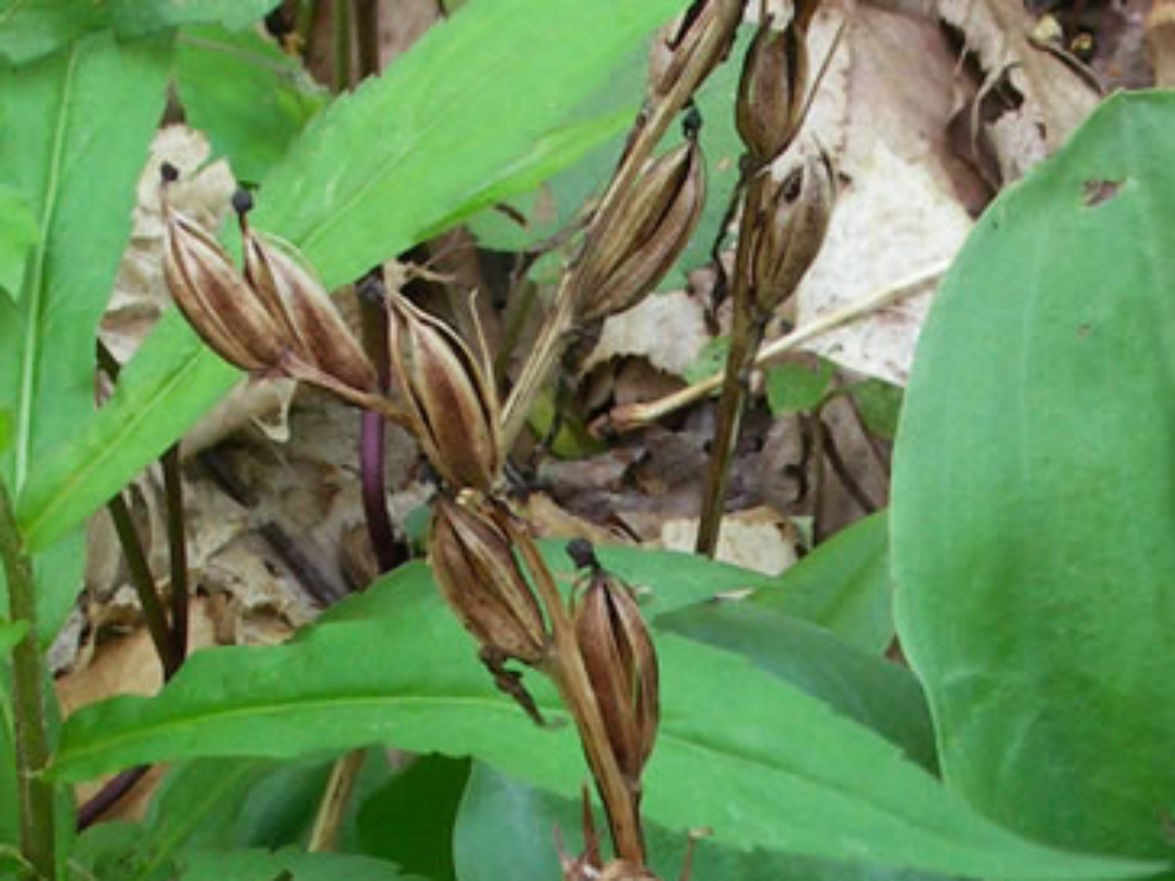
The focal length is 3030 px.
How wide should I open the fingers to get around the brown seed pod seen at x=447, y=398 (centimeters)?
0.8 cm

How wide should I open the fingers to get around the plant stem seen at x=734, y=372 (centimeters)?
0.3 cm

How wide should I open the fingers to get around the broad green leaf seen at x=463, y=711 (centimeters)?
2.1 cm

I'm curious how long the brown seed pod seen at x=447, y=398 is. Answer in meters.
0.018 m

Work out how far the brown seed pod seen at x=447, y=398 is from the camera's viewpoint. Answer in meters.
0.263 m

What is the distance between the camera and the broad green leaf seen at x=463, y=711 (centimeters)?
36.1 cm

